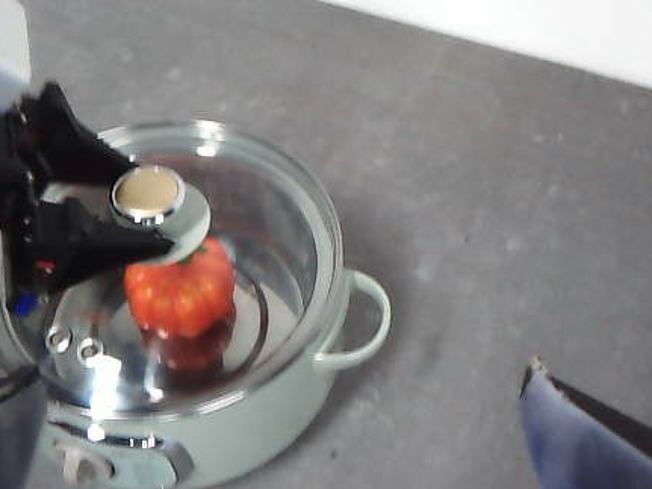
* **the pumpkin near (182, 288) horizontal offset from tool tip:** left: 2.8in
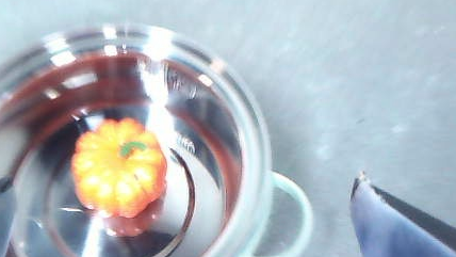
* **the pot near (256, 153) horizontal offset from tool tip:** right: 2.1in
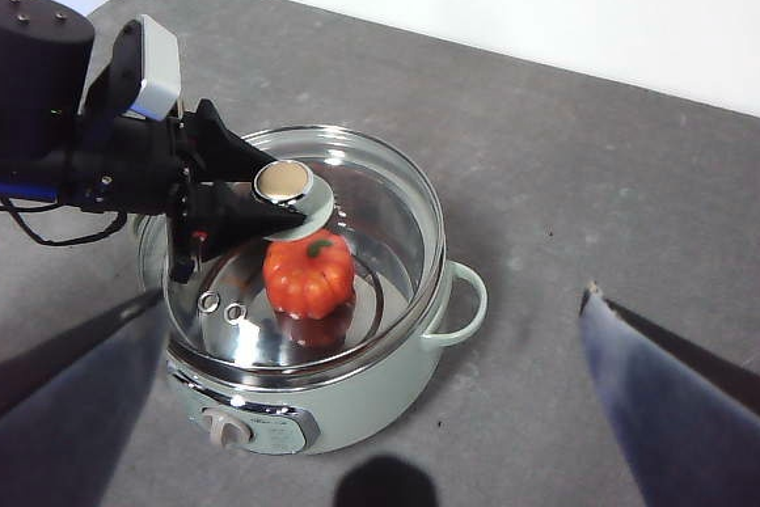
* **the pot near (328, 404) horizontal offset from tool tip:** left: 1.3in
